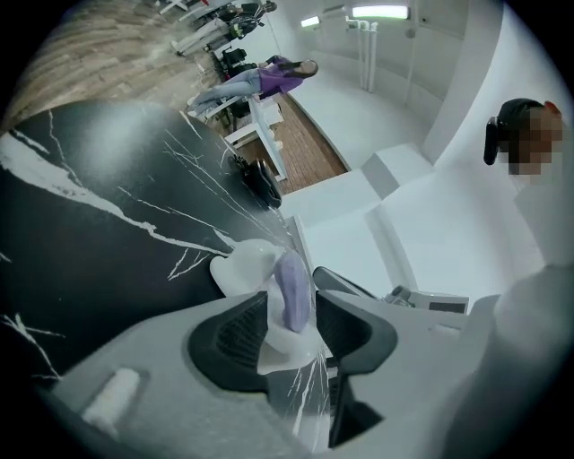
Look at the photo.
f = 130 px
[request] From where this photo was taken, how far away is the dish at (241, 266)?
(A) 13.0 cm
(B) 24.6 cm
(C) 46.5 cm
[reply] A
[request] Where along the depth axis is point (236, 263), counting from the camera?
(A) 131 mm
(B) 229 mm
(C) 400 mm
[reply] A
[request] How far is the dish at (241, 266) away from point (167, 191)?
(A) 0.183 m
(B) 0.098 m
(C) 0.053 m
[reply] B
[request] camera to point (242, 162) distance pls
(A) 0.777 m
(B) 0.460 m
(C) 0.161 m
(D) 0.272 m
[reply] D
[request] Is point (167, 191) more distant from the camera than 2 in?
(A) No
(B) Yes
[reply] B
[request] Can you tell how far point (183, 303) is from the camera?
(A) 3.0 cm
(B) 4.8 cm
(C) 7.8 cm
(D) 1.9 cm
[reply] C
